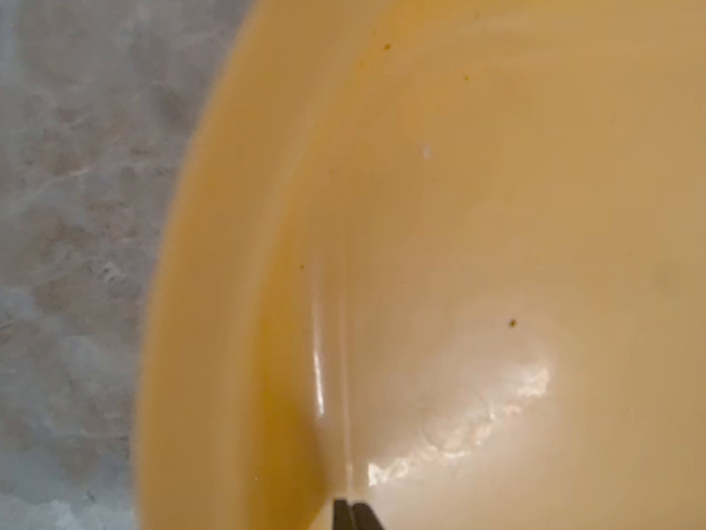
Quick sanity check: the surface at 43,30 more than 160mm out from the camera? Reply YES or NO.
=> NO.
Please give distance of the surface at 19,372 from the surface at 111,310. (in mm) A rough figure will do. Digits only.
=> 18
Would you say the surface at 146,298 is behind the surface at 608,408, depth-wise, from the camera's view? Reply YES or NO.
=> NO.
Measure how far the surface at 43,30 and the surface at 146,298 are from each other. (in mm) A rough figure will do. Digits only.
=> 41
Quick one: depth of the surface at 50,478 in mm? A rough figure will do. Digits only.
=> 95
what's the real distance the surface at 608,408 to the surface at 25,162
(in mm) A rough figure will do. Digits only.
=> 105
How far back from the lens is the surface at 19,372 in mm? A rough figure will do. Digits only.
=> 88
What's the camera depth reading for the surface at 25,162 in mm? A rough figure will do. Digits only.
=> 78
